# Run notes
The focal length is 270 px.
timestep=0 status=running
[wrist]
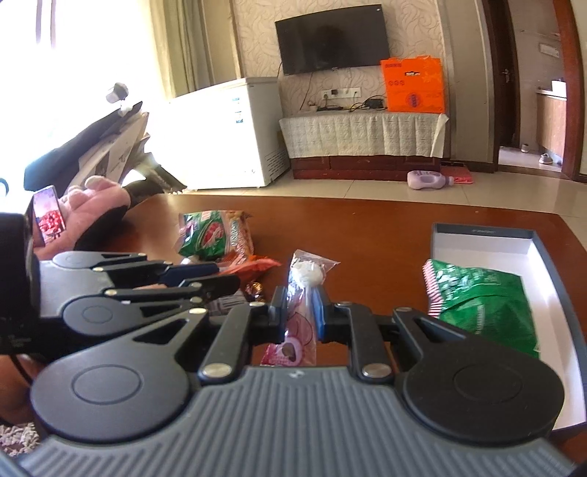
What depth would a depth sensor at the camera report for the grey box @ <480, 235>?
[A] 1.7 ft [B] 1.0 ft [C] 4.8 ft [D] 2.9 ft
[B] 1.0 ft

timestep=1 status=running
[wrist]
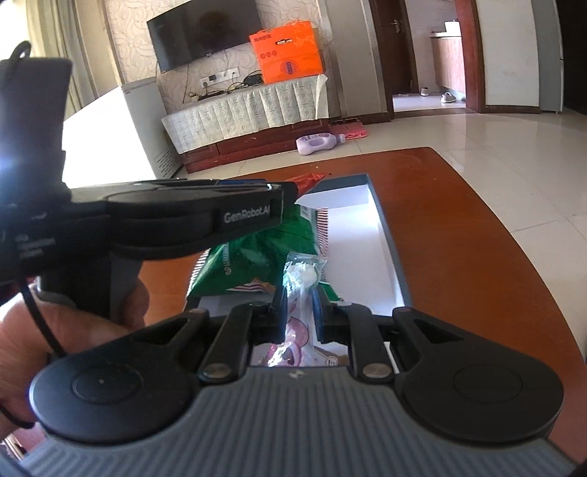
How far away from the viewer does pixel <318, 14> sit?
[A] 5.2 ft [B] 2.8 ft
[A] 5.2 ft

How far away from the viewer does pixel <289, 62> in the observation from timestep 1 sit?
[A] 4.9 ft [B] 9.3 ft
[A] 4.9 ft

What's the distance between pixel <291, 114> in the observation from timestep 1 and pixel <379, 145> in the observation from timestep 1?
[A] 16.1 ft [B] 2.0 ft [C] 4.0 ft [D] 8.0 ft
[B] 2.0 ft

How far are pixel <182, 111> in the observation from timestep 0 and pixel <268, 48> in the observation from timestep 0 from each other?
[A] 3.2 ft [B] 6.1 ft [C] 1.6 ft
[A] 3.2 ft

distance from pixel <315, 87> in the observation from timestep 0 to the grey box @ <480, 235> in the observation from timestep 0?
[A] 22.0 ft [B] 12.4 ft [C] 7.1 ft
[C] 7.1 ft

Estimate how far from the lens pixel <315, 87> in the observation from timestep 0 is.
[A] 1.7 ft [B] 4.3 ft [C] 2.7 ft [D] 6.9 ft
[D] 6.9 ft

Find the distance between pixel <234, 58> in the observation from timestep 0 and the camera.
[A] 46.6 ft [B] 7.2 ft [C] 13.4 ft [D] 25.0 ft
[B] 7.2 ft

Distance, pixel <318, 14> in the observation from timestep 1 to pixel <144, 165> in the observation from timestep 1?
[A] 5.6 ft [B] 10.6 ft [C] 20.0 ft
[A] 5.6 ft

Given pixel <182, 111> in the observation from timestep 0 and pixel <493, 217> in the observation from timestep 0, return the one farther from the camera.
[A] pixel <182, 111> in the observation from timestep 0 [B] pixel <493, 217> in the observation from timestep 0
[A] pixel <182, 111> in the observation from timestep 0

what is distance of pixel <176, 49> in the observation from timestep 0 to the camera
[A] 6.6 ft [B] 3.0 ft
[A] 6.6 ft

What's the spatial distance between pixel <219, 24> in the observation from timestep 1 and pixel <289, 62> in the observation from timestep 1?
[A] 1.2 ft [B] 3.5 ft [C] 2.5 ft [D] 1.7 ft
[C] 2.5 ft

